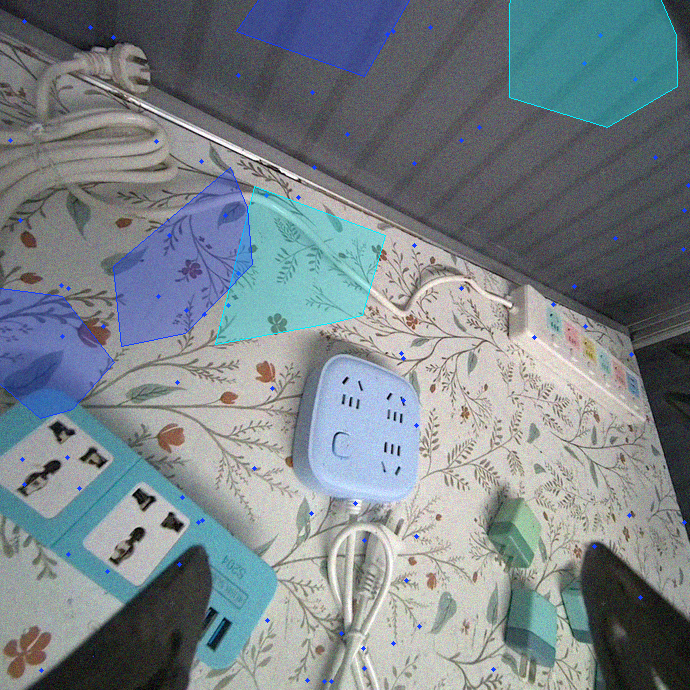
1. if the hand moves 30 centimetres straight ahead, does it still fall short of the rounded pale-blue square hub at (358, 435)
No.
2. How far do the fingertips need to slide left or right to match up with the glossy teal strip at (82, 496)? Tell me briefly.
Close to 14.9 centimetres to the left.
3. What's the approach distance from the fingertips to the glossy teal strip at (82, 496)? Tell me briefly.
7.6 centimetres or so.
